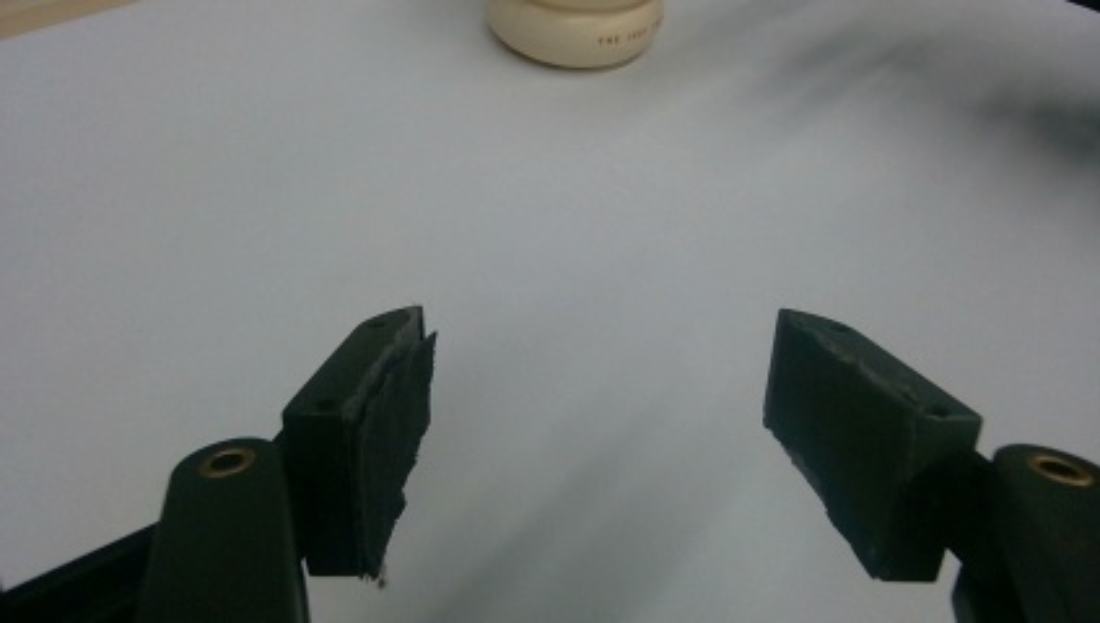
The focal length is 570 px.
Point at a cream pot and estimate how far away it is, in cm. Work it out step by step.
Location: (579, 29)
Edge pixels: (494, 35), (655, 35)
Span in the image = 655 - 494 = 161 px
Physical span ≈ 8.8 cm
Distance = focal length × physical span / span in the image = 570 × 8.8 / 161 = 31.2 cm
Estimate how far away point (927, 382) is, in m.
0.075
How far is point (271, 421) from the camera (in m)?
0.185
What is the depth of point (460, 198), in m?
0.251
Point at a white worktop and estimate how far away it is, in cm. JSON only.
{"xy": [263, 195], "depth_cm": 24.2}
